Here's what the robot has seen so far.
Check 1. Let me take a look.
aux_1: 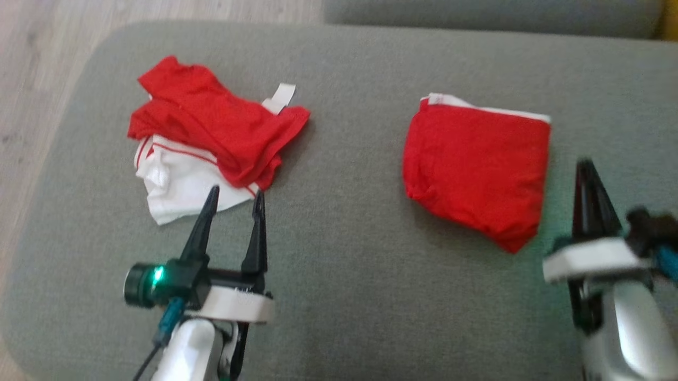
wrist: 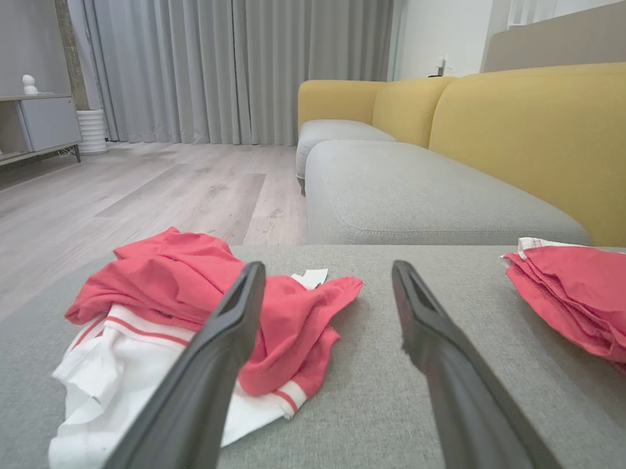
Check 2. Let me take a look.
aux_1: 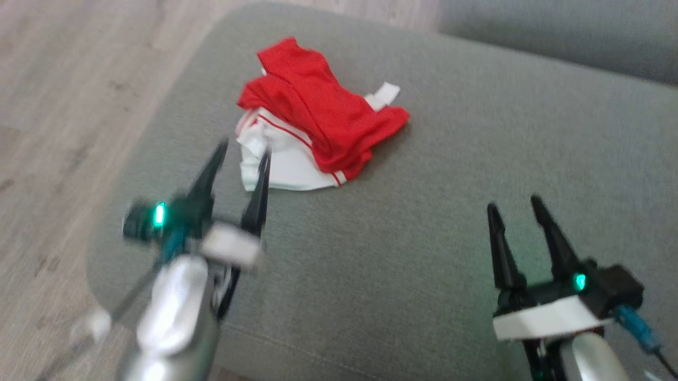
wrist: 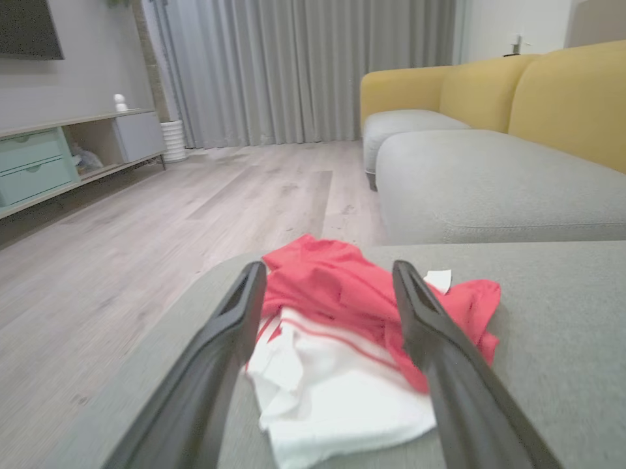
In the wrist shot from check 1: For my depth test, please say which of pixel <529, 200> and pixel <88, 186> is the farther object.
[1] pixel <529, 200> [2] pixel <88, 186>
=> 2
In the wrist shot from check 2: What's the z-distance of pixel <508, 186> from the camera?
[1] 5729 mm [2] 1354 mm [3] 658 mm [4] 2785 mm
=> 3
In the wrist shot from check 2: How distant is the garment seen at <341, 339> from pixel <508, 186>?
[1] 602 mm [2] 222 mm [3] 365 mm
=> 1
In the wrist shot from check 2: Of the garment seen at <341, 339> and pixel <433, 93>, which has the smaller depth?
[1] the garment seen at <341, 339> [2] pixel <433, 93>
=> 1
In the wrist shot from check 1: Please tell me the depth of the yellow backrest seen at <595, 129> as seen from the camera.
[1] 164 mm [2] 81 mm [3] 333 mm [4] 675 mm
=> 4
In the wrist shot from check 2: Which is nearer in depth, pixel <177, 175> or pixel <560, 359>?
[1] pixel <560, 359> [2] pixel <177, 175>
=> 1
